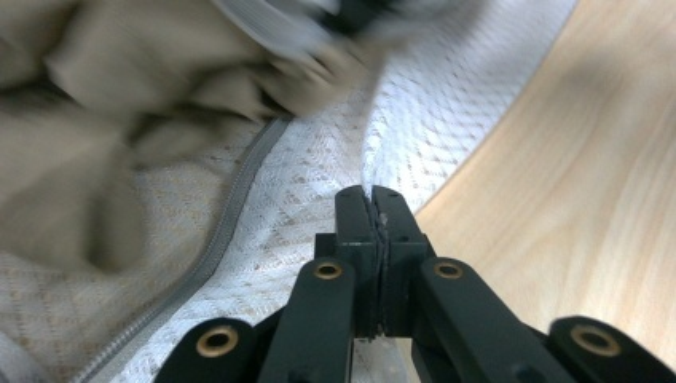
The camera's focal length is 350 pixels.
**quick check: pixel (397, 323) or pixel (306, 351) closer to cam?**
The nearer one is pixel (306, 351).

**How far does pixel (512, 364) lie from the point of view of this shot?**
Its depth is about 1.9 in.

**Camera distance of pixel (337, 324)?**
The depth is 2.3 in.

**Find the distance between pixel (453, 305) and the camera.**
It's roughly 2.4 in from the lens.

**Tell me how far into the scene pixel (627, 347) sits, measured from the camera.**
About 2.1 in from the camera.

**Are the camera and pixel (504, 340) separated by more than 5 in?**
No

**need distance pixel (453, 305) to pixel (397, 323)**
I'd say 1.0 in.

